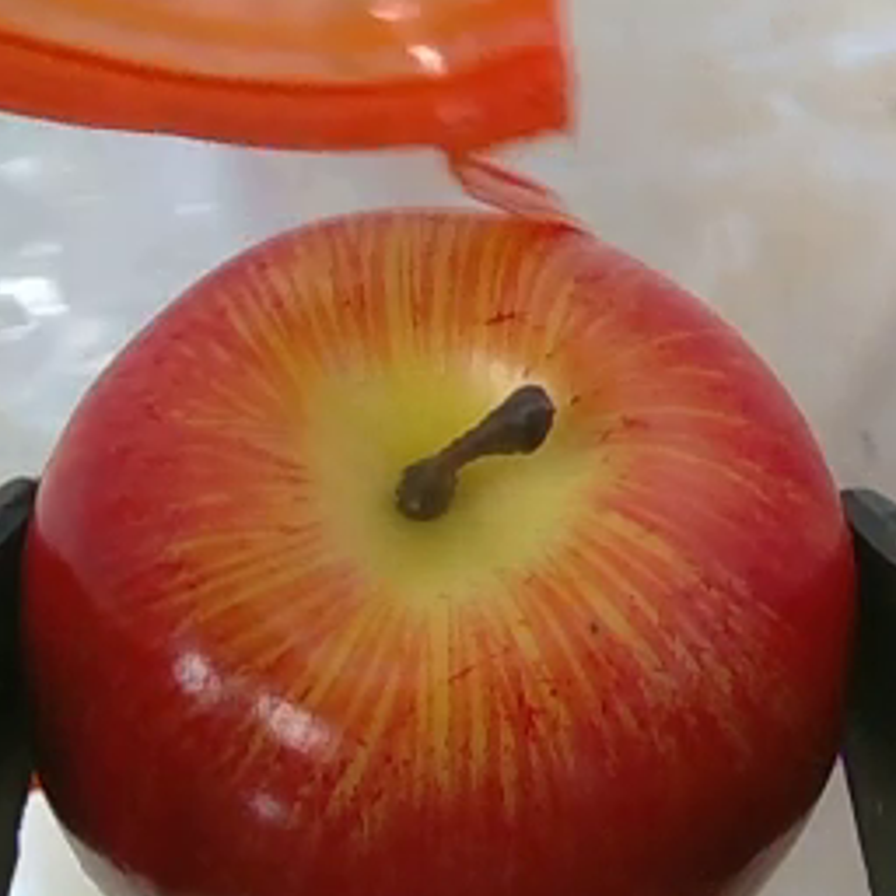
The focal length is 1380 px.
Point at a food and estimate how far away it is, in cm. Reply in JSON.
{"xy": [432, 747], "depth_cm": 10.0}
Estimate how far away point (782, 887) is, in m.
0.26
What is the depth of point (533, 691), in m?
0.10
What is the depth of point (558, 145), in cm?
32.7
